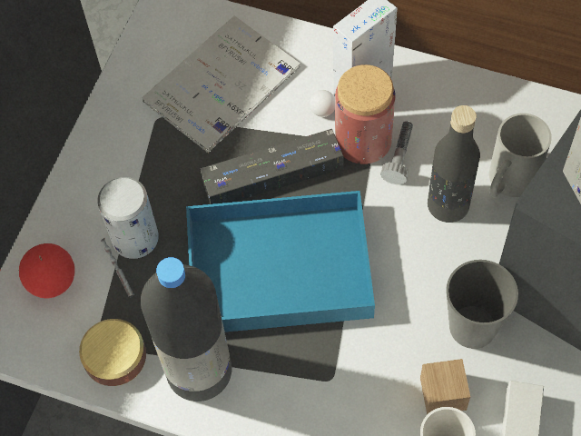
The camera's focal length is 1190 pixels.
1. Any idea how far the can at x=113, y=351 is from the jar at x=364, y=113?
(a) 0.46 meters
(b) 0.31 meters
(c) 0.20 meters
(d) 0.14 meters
a
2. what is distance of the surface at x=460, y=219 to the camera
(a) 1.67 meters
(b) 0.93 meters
a
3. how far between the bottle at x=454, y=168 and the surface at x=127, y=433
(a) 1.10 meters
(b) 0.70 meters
a
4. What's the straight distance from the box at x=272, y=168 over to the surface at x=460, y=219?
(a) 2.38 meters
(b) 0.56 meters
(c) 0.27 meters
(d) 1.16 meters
c
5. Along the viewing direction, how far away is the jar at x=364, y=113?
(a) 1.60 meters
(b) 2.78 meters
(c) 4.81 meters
a
